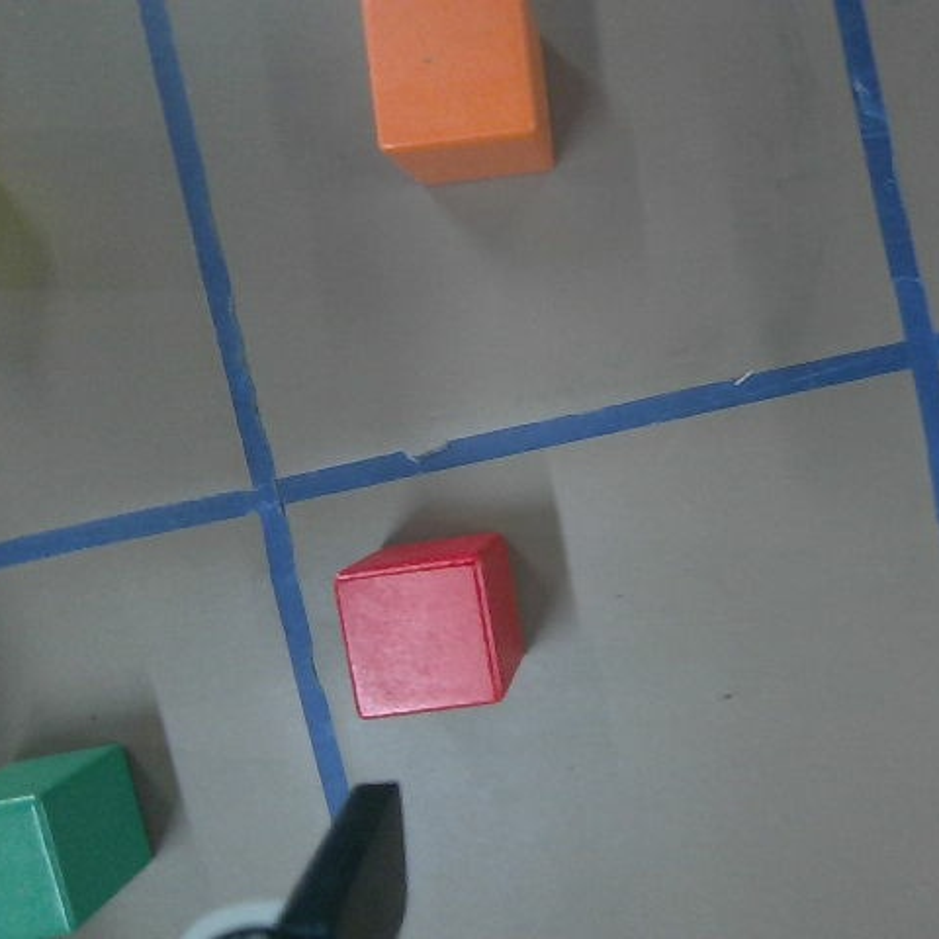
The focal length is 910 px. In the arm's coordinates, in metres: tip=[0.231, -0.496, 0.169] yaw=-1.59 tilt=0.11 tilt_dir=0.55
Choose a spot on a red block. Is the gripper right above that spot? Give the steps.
Red block: at (431, 621)
Spot straight below the gripper: (669, 616)
Offset right in the picture ≈ -0.075 m
Offset up in the picture ≈ 0.009 m
Picture right, in the arm's axes = (cos(yaw), sin(yaw)) = (cos(-1.59), sin(-1.59)) = (-0.019, -1.000)
Picture up, in the arm's axes = (-sin(yaw), cos(yaw)) = (1.000, -0.019)
Move = offset right × picture right + offset up × picture up = -0.075 × (-0.019, -1.000) + 0.009 × (1.000, -0.019) = (0.010, 0.075) m
Target = tip + move = (0.231, -0.496) + (0.010, 0.075) = (0.241, -0.421) m
Distance to move = √(0.010² + 0.075²) = 0.076 m
Lined up (within 0.02 m)? 0.076 ≥ 0.02, so no
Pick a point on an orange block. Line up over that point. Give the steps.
Orange block: at (456, 69)
Spot straight below the gripper: (669, 616)
Offset right in the picture ≈ -0.060 m
Offset up in the picture ≈ 0.178 m
Picture right, in the arm's axes = (cos(yaw), sin(yaw)) = (cos(-1.59), sin(-1.59)) = (-0.019, -1.000)
Picture up, in the arm's axes = (-sin(yaw), cos(yaw)) = (1.000, -0.019)
Move = offset right × picture right + offset up × picture up = -0.060 × (-0.019, -1.000) + 0.178 × (1.000, -0.019) = (0.179, 0.057) m
Target = tip + move = (0.231, -0.496) + (0.179, 0.057) = (0.410, -0.439) m
Distance to move = √(0.179² + 0.057²) = 0.188 m
Lined up already (within 0.02 m)? 0.188 ≥ 0.02, so no
